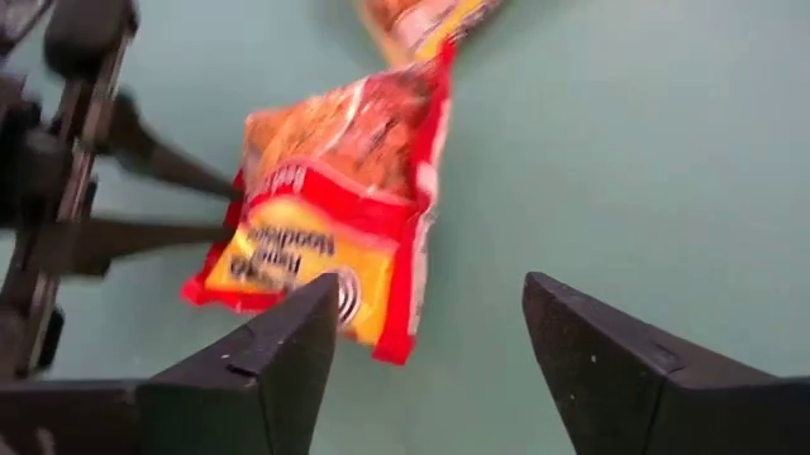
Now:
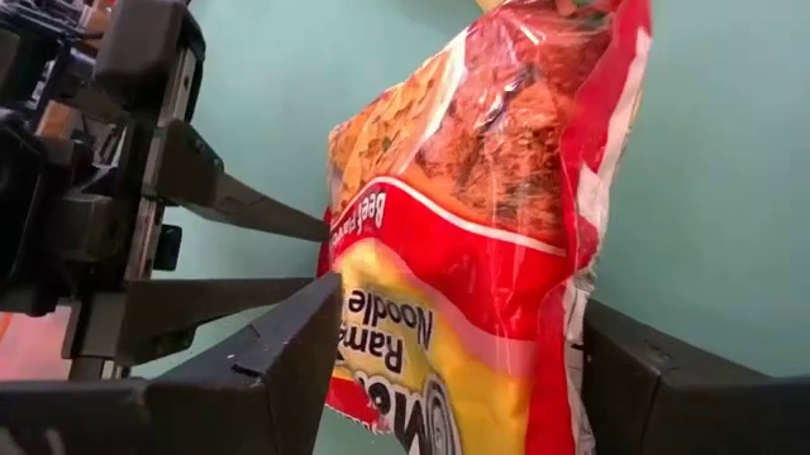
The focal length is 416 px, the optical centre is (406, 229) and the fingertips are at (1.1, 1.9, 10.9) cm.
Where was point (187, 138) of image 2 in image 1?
[130, 106]
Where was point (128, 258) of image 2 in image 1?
[62, 198]
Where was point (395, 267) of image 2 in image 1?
[309, 212]
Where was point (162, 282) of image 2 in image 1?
[100, 221]
